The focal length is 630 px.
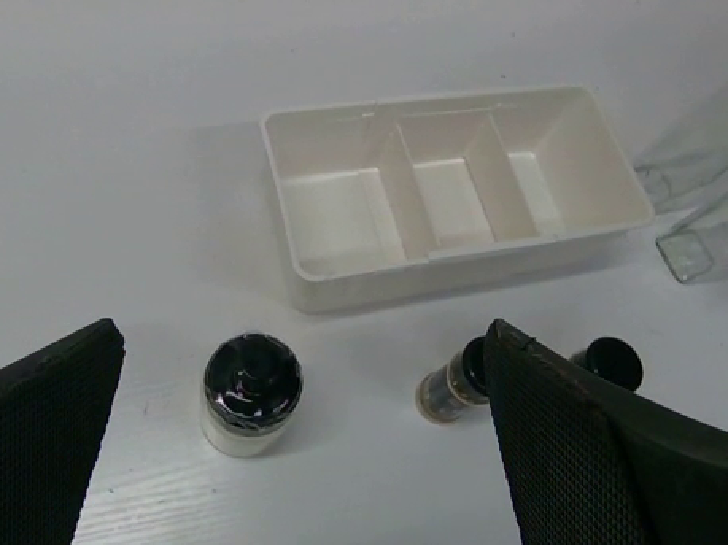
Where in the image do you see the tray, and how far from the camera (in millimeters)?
(437,275), 494 millimeters

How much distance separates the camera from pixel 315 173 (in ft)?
1.804

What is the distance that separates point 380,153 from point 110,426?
312mm

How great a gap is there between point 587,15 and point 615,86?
0.342ft

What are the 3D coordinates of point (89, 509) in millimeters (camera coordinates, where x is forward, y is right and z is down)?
(410, -185, 160)

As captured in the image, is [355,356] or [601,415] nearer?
[601,415]

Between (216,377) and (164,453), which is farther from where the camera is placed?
(164,453)

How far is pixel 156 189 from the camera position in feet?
1.689

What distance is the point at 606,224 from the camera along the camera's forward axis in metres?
0.547

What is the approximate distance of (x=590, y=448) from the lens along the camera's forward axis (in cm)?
9.0

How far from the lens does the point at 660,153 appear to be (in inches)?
23.28

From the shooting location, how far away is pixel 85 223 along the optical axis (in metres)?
0.488

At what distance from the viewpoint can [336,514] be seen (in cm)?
44.7

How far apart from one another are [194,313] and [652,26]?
63.2cm

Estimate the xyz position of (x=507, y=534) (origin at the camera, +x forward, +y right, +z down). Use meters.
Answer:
(0.470, 0.105, 0.193)

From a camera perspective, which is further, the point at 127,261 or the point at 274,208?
the point at 274,208

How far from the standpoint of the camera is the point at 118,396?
1.452ft

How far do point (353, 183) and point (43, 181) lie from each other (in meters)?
0.262
